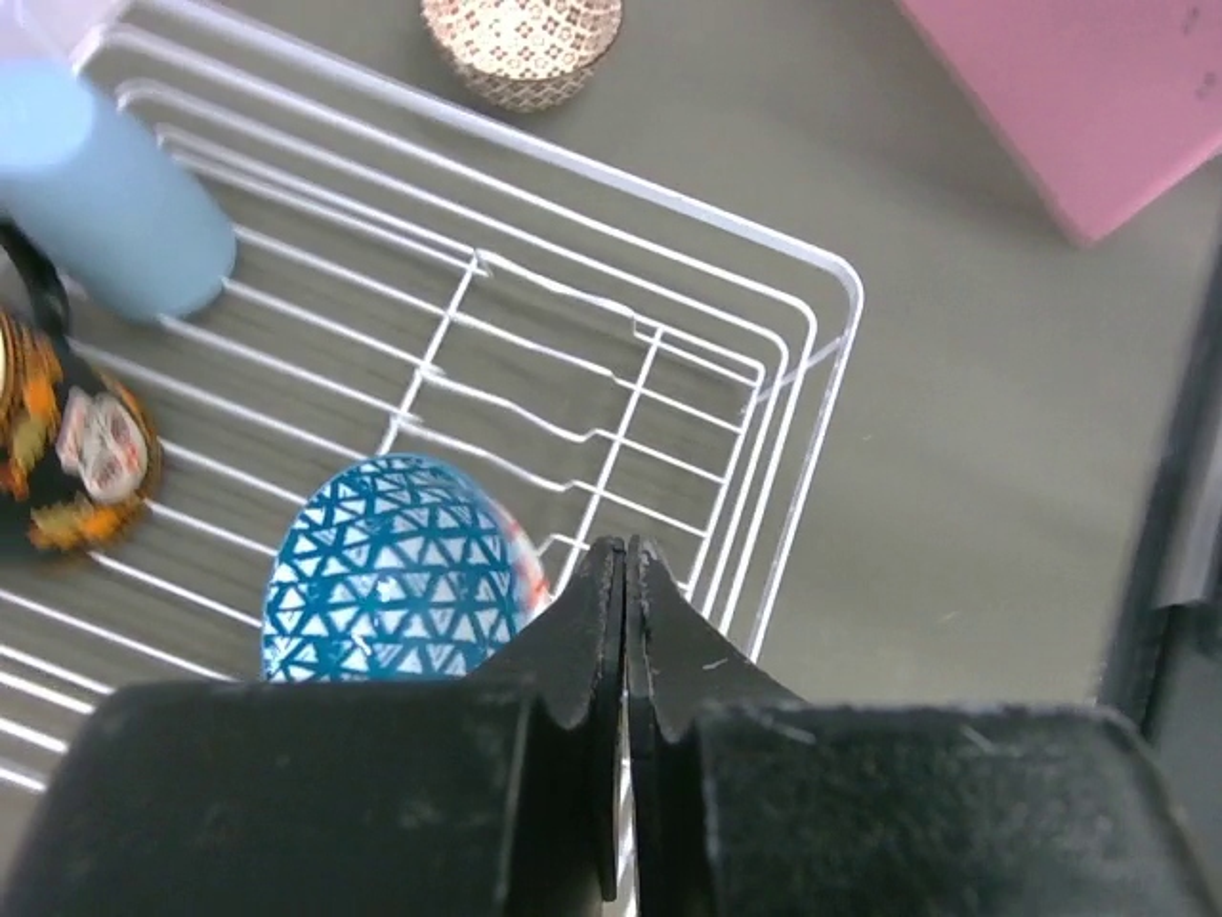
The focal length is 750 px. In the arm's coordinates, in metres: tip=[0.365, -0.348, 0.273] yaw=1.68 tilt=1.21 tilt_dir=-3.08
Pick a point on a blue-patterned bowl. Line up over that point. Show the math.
Blue-patterned bowl: pixel (392, 583)
Where the gripper would land: (579, 655)
Error right in the image ~ -0.067 m
Error up in the image ~ 0.011 m
Image right, in the arm's axes = (cos(yaw), sin(yaw)) = (cos(1.68), sin(1.68)) = (-0.109, 0.994)
Image up, in the arm's axes = (-sin(yaw), cos(yaw)) = (-0.994, -0.109)
Move = error right * image right + error up * image up = -0.067 * (-0.109, 0.994) + 0.011 * (-0.994, -0.109) = (-0.004, -0.068) m
Target = tip + move = (0.365, -0.348) + (-0.004, -0.068) = (0.361, -0.416) m
Length of the move = sqrt((-0.004)**2 + (-0.068)**2) = 0.068 m
Lined up already (within 0.02 m)? 0.068 >= 0.02, so no
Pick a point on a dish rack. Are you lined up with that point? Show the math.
Dish rack: pixel (461, 291)
Where the gripper would land: (579, 655)
Error right in the image ~ -0.071 m
Error up in the image ~ 0.196 m
Image right, in the arm's axes = (cos(yaw), sin(yaw)) = (cos(1.68), sin(1.68)) = (-0.109, 0.994)
Image up, in the arm's axes = (-sin(yaw), cos(yaw)) = (-0.994, -0.109)
Move = error right * image right + error up * image up = -0.071 * (-0.109, 0.994) + 0.196 * (-0.994, -0.109) = (-0.187, -0.092) m
Target = tip + move = (0.365, -0.348) + (-0.187, -0.092) = (0.178, -0.440) m
Length of the move = sqrt((-0.187)**2 + (-0.092)**2) = 0.208 m
Lined up (within 0.02 m)? 0.208 >= 0.02, so no
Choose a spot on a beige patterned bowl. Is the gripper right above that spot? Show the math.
Beige patterned bowl: pixel (524, 56)
Where the gripper would land: (579, 655)
Error right in the image ~ -0.039 m
Error up in the image ~ 0.320 m
Image right, in the arm's axes = (cos(yaw), sin(yaw)) = (cos(1.68), sin(1.68)) = (-0.109, 0.994)
Image up, in the arm's axes = (-sin(yaw), cos(yaw)) = (-0.994, -0.109)
Move = error right * image right + error up * image up = -0.039 * (-0.109, 0.994) + 0.320 * (-0.994, -0.109) = (-0.314, -0.074) m
Target = tip + move = (0.365, -0.348) + (-0.314, -0.074) = (0.051, -0.422) m
Length of the move = sqrt((-0.314)**2 + (-0.074)**2) = 0.323 m
Lined up (within 0.02 m)? 0.323 >= 0.02, so no
